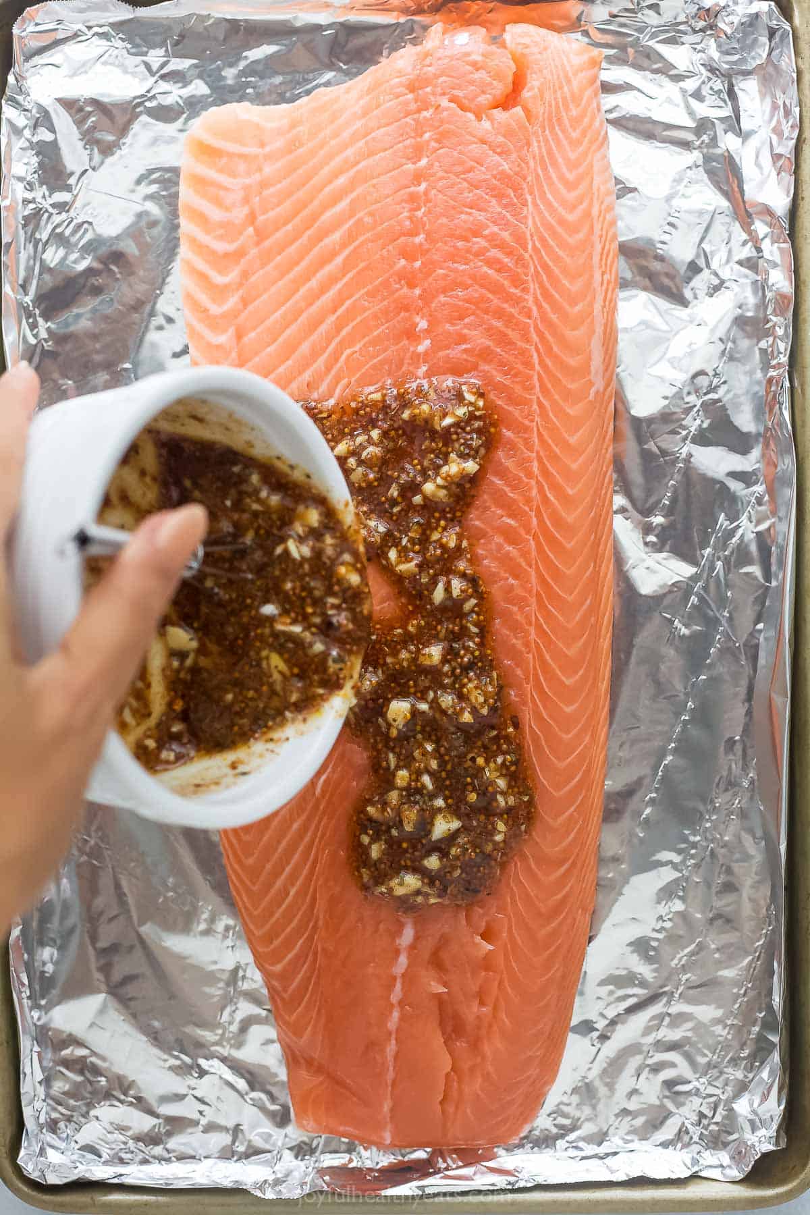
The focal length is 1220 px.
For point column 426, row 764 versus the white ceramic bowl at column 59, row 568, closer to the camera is the white ceramic bowl at column 59, row 568.
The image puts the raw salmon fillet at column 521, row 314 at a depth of 43.1 centimetres.
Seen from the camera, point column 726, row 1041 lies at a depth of 49.4 centimetres.
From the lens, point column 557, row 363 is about 43.4 centimetres away.
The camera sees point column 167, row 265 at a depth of 49.3 centimetres.
